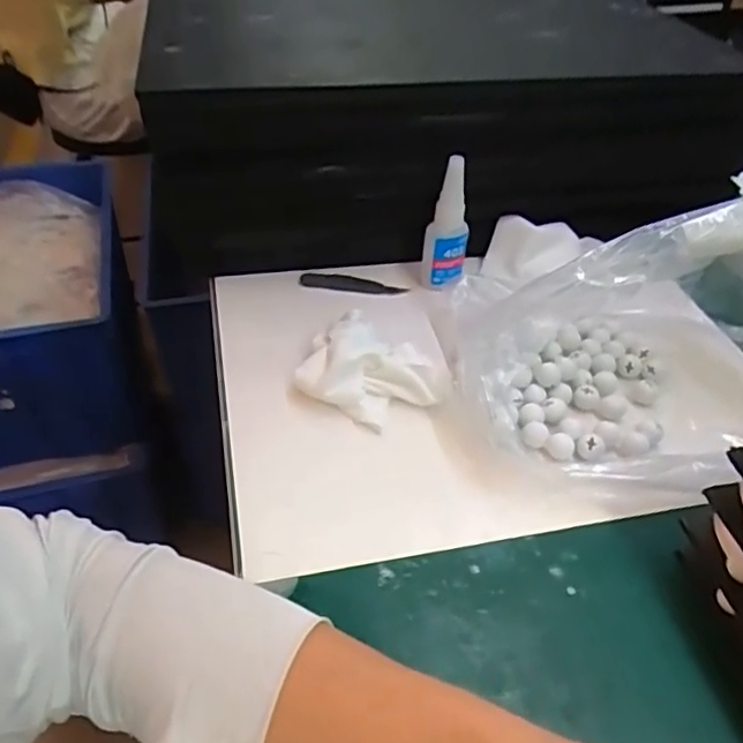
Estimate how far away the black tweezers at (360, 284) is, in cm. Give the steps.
Edges: (299, 278), (408, 289)
Real size across the view ≈ 8.6 cm
Size in pixels = √((408 − 299)² + (289 − 278)²) = 110 px
Focal length ≈ 680 px
Distance from the camera = focal length × real size ÷ size in pixels = 680 × 8.6 ÷ 110 = 53.2 cm
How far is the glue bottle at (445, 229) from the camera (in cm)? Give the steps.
Edges: (459, 154), (438, 288)
Real size across the view ≈ 10.3 cm
Size in pixels = √((459 − 438)² + (288 − 154)²) = 136 px
Distance from the camera = focal length × real size ÷ size in pixels = 680 × 10.3 ÷ 136 = 51.5 cm
